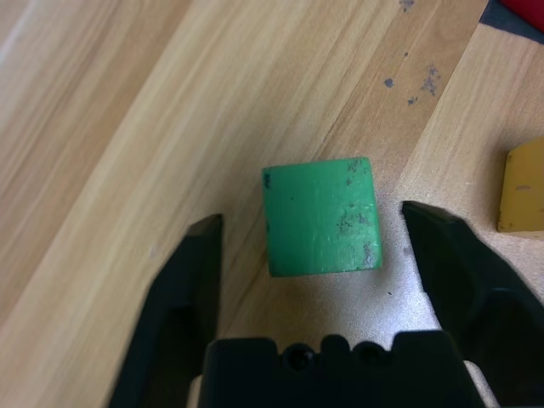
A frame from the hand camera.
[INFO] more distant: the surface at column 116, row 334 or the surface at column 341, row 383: surface at column 116, row 334
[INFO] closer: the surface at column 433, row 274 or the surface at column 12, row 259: surface at column 433, row 274
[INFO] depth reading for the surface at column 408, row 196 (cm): 15.3
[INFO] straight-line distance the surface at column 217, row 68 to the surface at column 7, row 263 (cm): 14.3
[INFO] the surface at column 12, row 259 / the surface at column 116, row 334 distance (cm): 6.6
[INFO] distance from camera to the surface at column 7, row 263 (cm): 16.5
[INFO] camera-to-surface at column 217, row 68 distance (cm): 17.2
